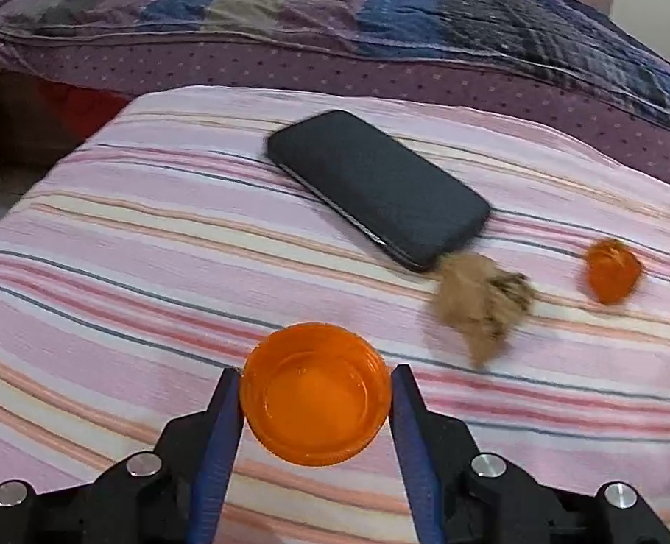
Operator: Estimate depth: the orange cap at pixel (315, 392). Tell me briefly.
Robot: I'd estimate 11.5 cm.
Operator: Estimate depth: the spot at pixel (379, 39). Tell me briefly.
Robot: I'd estimate 72.9 cm.
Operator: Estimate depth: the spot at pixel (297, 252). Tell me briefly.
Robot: I'd estimate 25.2 cm.
